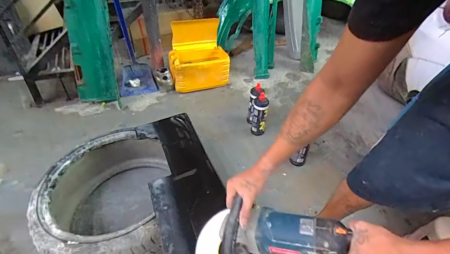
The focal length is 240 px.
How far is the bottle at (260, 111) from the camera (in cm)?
138.4
